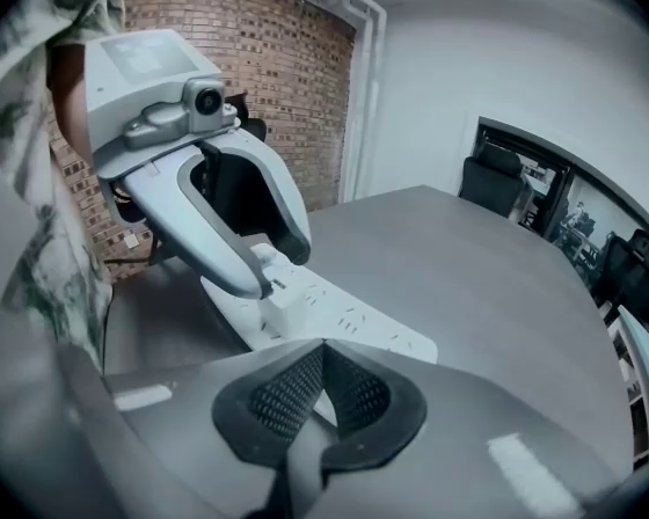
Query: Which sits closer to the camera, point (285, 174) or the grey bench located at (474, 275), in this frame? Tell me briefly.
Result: That would be point (285, 174).
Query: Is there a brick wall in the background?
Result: Yes, on the left.
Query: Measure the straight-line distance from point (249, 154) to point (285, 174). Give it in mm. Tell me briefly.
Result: Roughly 28 mm in a straight line.
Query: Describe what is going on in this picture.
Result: A white and black gripper-like device with a camera lens on it is held over a grey table, above a flat white board with small dark slots. Black gripper fingers with a textured surface show at the bottom of the view. Behind the table are a brick wall, a plain pale wall, and an opening with office chairs beyond it.
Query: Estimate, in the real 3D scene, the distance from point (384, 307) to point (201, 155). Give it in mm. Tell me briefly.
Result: Estimated: 203 mm.
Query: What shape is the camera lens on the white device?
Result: Round
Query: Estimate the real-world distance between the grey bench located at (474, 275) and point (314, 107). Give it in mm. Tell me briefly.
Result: Approximately 1832 mm.
